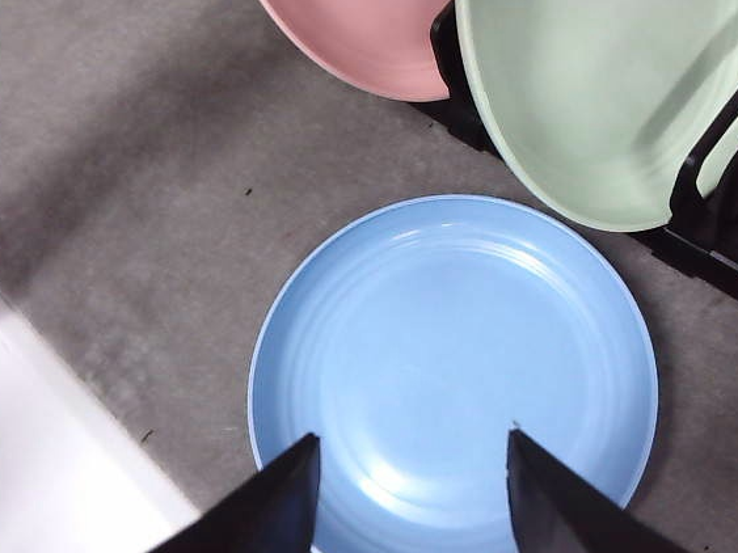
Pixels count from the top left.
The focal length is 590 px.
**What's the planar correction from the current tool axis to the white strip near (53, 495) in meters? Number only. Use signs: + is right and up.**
(-0.203, -0.148)

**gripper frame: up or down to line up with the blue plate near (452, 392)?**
down

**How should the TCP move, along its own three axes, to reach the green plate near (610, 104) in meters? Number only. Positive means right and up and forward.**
(+0.097, +0.061, +0.202)

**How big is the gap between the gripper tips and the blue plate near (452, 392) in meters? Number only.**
0.184

